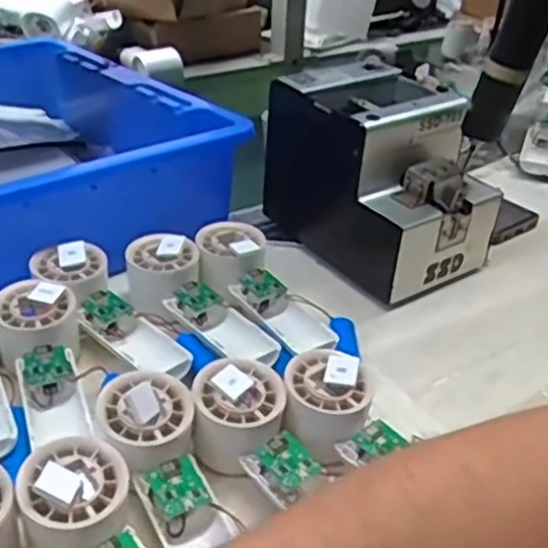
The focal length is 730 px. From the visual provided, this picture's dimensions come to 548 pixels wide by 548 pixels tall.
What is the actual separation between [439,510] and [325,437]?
0.198 metres

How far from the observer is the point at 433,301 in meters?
0.615

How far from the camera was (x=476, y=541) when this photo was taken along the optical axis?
0.247 meters

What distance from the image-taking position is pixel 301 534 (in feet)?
0.849

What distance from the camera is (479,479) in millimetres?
259

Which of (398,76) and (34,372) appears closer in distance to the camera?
(34,372)

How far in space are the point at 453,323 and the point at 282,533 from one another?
361 millimetres

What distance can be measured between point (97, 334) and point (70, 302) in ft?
0.103

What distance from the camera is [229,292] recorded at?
1.900ft

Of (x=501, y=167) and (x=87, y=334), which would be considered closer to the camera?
(x=87, y=334)

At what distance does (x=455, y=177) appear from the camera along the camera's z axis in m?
0.611

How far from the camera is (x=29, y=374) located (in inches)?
18.87

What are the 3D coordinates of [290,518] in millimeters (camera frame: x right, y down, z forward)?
(6, 91, 270)

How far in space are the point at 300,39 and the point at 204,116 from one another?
594mm

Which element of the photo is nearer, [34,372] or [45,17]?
[34,372]

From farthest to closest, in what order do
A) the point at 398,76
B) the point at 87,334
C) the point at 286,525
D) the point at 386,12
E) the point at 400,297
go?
the point at 386,12 → the point at 398,76 → the point at 400,297 → the point at 87,334 → the point at 286,525

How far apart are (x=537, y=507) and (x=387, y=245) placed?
367 millimetres

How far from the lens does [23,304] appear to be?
518 millimetres

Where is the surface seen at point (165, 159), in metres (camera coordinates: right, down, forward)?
(-0.091, -0.096, 0.609)

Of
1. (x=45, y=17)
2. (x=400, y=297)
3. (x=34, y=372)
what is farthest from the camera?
(x=45, y=17)

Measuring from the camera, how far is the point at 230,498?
44.6cm

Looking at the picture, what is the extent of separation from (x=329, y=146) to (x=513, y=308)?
20.7cm

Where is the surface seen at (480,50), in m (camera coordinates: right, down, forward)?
(0.315, -0.340, 1.125)
